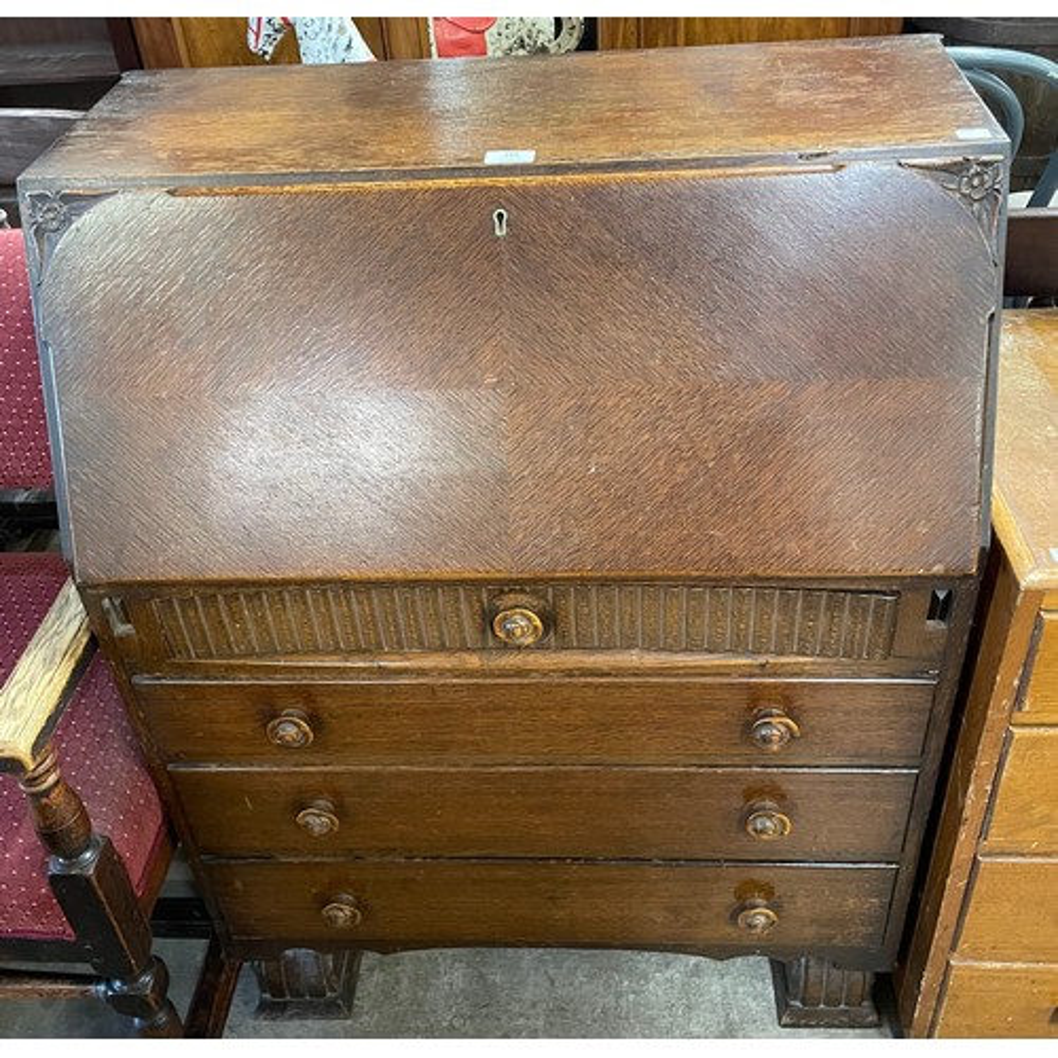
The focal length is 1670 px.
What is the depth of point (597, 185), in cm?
128.8
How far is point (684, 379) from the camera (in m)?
1.302
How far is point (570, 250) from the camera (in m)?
1.297
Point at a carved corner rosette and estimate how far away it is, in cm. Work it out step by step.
Location: (970, 189)
Edge pixels: (942, 161), (997, 265)
Apparent size = sqrt((997 - 942)^2 + (265 - 161)^2) = 118 px
Real size ≈ 8.9 cm
Distance = focal length * real size / apparent size = 1670 * 8.9 / 118 = 126.0 cm
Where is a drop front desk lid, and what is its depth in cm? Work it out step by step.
Location: (527, 318)
Edge pixels: (45, 335), (993, 301)
Apparent size = sqrt((993 - 45)^2 + (335 - 301)^2) = 949 px
Real size ≈ 74.4 cm
Distance = focal length * real size / apparent size = 1670 * 74.4 / 949 = 130.9 cm
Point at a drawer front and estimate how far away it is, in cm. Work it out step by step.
Location: (544, 724)
Edge pixels: (144, 712), (925, 724)
Apparent size = sqrt((925 - 144)^2 + (724 - 712)^2) = 781 px
Real size ≈ 68.2 cm
Distance = focal length * real size / apparent size = 1670 * 68.2 / 781 = 145.8 cm
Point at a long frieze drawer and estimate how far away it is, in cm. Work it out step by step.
Location: (523, 621)
Edge pixels: (111, 621), (942, 621)
Apparent size = 942 - 111 = 831 px
Real size ≈ 69.0 cm
Distance = focal length * real size / apparent size = 1670 * 69.0 / 831 = 138.7 cm
